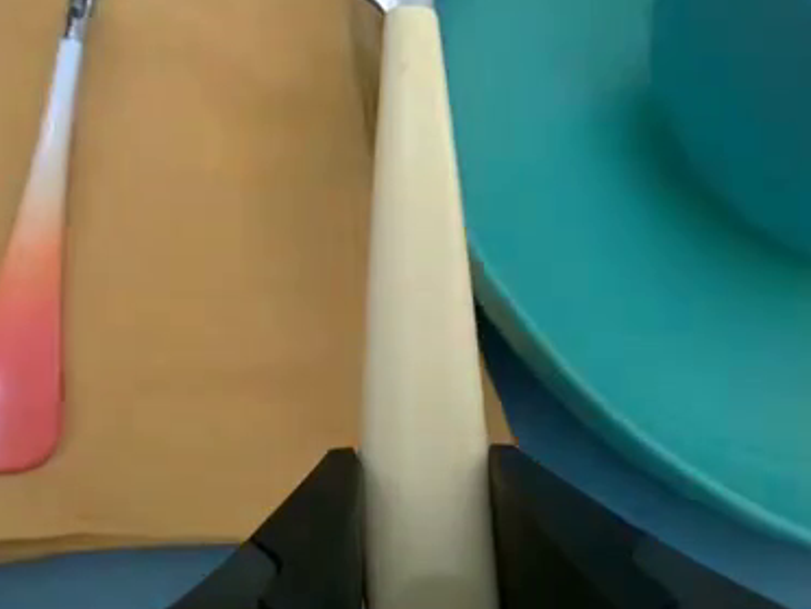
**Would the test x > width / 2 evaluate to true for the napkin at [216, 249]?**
No.

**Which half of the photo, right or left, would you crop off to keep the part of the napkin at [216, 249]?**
Right.

